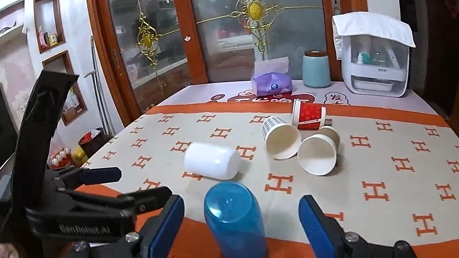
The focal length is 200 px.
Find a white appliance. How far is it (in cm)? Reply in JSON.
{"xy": [372, 43], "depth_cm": 49.0}
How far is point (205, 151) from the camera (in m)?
0.352
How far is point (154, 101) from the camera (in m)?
1.376
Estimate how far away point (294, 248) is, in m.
0.227
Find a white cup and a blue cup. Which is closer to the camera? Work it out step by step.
White cup: pixel (206, 160), depth ≈ 34.3 cm
Blue cup: pixel (232, 213), depth ≈ 18.0 cm
Comparison: 18.0 < 34.3
Closer to the camera: blue cup
